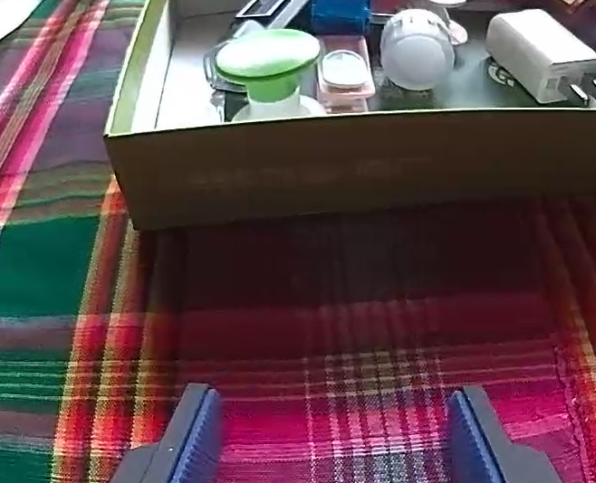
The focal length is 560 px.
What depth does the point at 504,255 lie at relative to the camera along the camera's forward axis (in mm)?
154

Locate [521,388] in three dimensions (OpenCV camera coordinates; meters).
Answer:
(0.055, 0.036, 0.126)

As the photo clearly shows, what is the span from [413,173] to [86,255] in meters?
0.10

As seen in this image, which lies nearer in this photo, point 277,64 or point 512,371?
point 512,371

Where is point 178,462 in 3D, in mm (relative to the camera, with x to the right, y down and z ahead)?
(-21, 38, 90)

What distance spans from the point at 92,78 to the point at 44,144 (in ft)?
0.15

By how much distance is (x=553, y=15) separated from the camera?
21.3cm

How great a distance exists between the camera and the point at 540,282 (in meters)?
0.15

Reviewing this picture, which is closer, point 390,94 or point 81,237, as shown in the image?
point 81,237

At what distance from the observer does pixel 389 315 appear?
5.63 inches

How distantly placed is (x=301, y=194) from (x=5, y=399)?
100 mm

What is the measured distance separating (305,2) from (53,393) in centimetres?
17.9

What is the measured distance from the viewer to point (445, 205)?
0.17 metres

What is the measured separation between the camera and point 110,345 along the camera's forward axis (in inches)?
5.53

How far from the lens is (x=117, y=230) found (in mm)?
167

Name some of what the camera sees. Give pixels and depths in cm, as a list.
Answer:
- pink case [343, 76]: 17.2 cm
- blue packet [341, 10]: 19.0 cm
- green-capped white container [266, 67]: 16.0 cm
- shallow green box [423, 171]: 15.3 cm
- round white knob [414, 44]: 19.1 cm
- white charger [541, 58]: 18.8 cm

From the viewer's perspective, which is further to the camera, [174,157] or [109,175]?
[109,175]

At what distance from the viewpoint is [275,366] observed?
135 mm
